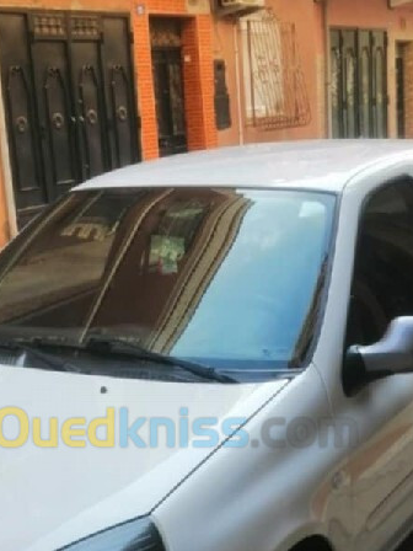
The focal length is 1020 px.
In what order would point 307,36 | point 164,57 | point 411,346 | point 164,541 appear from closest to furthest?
point 164,541 < point 411,346 < point 164,57 < point 307,36

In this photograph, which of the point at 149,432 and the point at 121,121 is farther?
the point at 121,121

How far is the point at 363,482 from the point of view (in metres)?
2.86

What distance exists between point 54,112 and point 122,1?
6.32 ft

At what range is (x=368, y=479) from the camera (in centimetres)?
289

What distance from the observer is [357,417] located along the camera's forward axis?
9.39 feet

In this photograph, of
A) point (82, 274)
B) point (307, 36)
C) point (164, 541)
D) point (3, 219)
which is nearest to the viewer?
point (164, 541)

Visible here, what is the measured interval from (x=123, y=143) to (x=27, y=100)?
1.80 meters

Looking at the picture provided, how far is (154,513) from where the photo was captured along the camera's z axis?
2.16 metres

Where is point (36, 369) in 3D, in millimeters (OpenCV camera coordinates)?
(-498, 274, 2951)

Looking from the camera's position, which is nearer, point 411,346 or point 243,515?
point 243,515

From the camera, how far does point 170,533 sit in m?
2.14

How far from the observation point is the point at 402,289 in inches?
134

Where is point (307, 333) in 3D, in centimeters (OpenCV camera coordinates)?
(29, 17, 288)

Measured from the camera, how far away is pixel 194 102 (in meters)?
14.8

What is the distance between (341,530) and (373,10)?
18.9 metres

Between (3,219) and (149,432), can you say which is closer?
(149,432)

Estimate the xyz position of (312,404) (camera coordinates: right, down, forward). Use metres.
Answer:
(0.28, 0.34, 2.70)

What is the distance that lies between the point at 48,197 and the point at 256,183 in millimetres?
8817

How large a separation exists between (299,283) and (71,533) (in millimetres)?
1187

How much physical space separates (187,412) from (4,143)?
908cm

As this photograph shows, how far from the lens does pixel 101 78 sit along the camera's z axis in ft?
42.0

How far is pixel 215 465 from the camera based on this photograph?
234 centimetres
